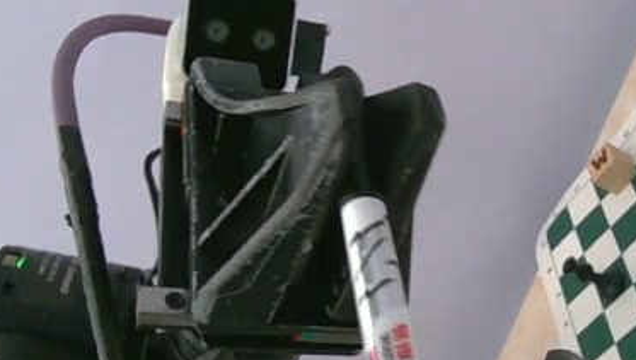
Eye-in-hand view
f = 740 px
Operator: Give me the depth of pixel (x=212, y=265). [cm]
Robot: 20.6 centimeters.
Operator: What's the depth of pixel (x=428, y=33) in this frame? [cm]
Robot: 73.8 centimeters.
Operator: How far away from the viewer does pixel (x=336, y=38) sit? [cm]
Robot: 71.9 centimeters.
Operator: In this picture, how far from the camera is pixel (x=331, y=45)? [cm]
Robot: 71.9 centimeters.
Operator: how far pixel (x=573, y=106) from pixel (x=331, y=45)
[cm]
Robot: 27.3 centimeters.
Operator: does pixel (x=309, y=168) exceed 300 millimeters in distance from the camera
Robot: Nope.
